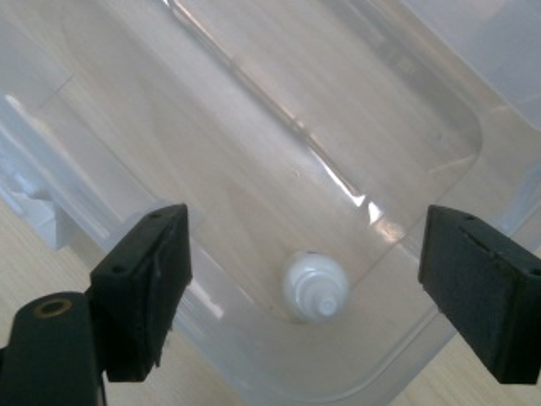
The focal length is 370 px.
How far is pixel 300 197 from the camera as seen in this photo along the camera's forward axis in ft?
0.730

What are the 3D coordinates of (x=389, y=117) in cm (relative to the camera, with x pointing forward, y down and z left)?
(22.6, -5.3, -7.4)

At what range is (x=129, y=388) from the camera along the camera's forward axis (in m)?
0.215

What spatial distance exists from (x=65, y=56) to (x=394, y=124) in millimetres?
210

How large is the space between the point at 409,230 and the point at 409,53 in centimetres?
11.1

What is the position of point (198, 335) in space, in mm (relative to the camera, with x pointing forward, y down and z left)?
(217, 78, 42)

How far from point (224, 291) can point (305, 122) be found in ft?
0.372

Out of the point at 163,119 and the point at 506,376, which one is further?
the point at 163,119

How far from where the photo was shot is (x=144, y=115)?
8.91 inches

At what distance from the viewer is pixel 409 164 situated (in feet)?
0.734

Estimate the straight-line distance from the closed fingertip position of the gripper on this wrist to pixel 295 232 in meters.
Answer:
0.109

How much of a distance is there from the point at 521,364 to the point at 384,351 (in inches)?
6.20

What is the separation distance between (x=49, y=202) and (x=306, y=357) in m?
0.160

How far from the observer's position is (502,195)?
222 mm

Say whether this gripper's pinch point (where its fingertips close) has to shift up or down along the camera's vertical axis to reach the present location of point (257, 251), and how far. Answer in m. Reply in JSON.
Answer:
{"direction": "down", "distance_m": 0.022}

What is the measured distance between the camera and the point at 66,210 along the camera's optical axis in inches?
5.35

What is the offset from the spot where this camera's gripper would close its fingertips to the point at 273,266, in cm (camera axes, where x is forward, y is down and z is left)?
(10.7, 3.1, 0.8)

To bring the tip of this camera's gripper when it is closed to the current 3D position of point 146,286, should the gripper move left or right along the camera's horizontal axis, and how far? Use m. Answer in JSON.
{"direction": "left", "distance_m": 0.033}

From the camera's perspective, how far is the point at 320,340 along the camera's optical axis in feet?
0.711

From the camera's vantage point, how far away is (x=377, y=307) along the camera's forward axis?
21.8cm

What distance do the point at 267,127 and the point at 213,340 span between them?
132 millimetres

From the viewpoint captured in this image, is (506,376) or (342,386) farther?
(342,386)

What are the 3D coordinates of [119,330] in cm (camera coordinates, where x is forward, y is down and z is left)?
(6.8, 2.4, 2.8)

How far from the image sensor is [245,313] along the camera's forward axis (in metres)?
0.218

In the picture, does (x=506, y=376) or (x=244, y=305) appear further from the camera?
(x=244, y=305)
